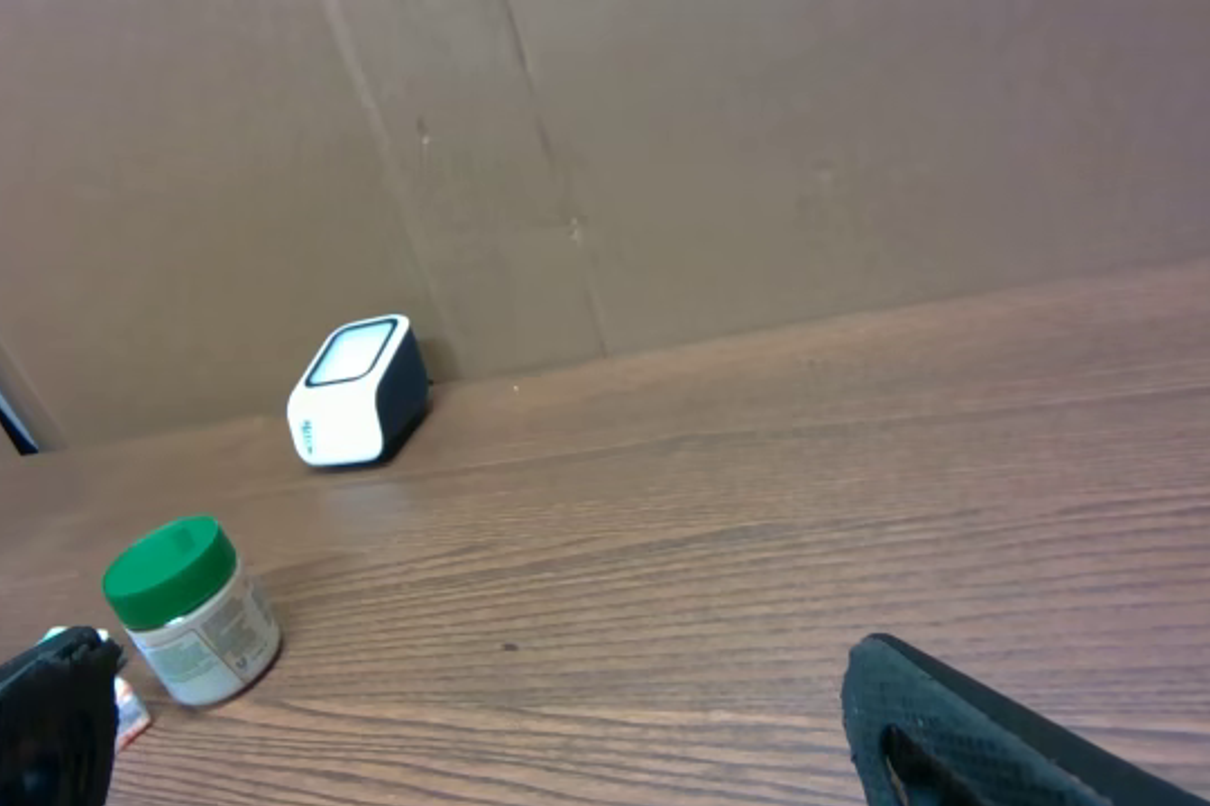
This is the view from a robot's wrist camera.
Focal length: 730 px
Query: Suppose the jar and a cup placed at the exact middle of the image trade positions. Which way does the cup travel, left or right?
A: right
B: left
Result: B
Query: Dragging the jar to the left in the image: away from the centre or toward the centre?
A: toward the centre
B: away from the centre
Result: B
